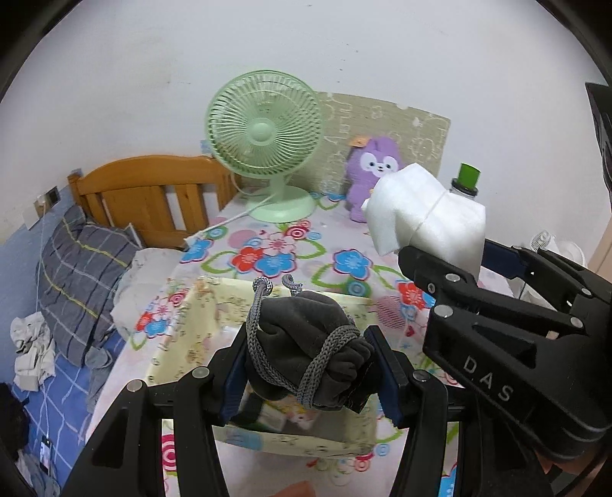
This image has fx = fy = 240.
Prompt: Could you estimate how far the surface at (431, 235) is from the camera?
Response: 10.8 centimetres

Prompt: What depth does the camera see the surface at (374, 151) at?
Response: 49.8 centimetres

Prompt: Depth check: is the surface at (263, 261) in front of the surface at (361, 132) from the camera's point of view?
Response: yes

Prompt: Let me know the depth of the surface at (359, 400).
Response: 9.3 centimetres

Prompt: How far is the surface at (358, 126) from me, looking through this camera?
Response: 51.2 centimetres

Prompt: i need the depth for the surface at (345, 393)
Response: 9.2 centimetres

